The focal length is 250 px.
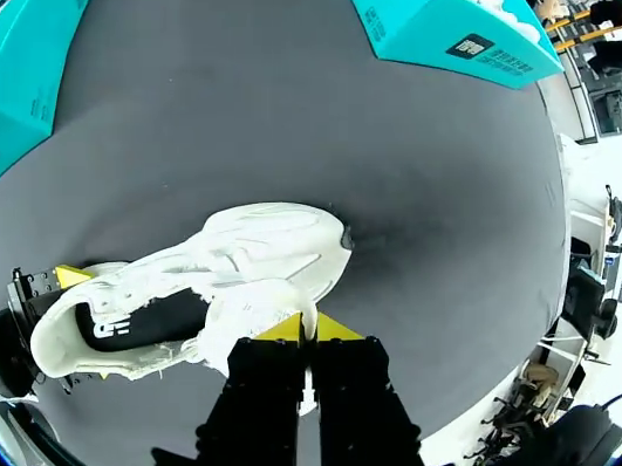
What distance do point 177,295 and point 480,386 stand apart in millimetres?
565

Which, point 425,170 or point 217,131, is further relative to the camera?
point 425,170

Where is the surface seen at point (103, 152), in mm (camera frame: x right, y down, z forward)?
(-212, -79, 175)

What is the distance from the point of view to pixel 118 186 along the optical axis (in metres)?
0.184

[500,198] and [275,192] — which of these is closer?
[275,192]

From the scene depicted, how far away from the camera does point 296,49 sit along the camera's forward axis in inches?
8.30

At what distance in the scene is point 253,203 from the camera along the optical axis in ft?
0.711

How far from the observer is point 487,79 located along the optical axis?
0.274 meters

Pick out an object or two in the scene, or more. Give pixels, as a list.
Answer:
- tongue (262,310)

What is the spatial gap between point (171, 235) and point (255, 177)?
0.316ft

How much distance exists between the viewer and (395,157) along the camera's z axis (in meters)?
0.246

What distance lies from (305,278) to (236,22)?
0.918ft

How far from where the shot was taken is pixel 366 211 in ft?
0.798

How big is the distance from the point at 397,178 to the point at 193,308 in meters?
0.245

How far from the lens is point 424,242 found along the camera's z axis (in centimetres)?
26.5

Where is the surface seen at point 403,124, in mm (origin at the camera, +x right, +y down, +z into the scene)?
(105, -122, 246)

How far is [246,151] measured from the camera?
21.1 cm
